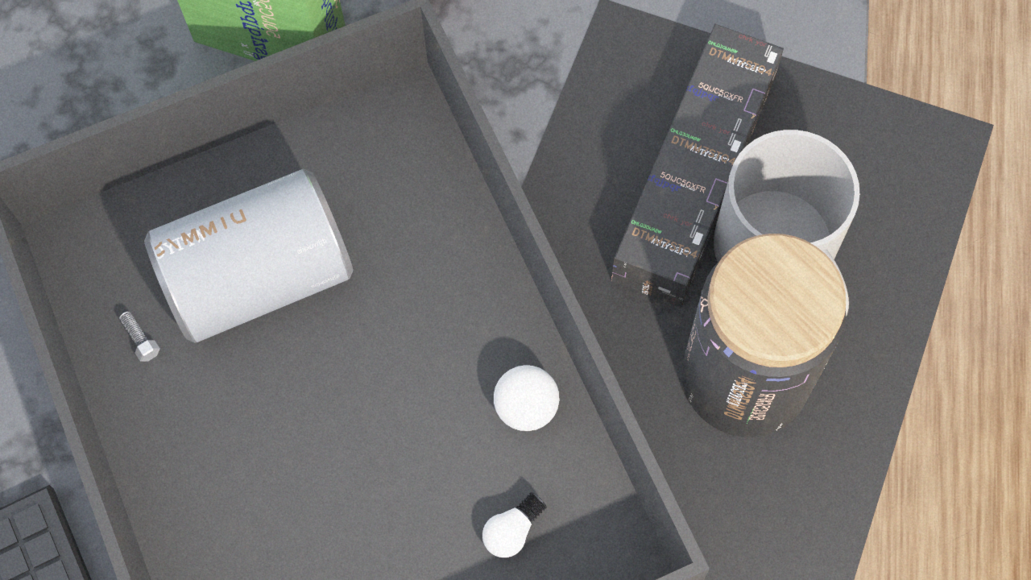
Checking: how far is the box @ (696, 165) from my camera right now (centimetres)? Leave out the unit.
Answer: 100.6
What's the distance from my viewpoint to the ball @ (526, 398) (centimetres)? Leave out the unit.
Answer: 95.1
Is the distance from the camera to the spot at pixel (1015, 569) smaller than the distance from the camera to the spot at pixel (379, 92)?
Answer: No
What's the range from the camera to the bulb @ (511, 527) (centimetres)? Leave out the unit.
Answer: 93.8
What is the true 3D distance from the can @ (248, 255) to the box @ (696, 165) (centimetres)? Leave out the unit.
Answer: 28.4
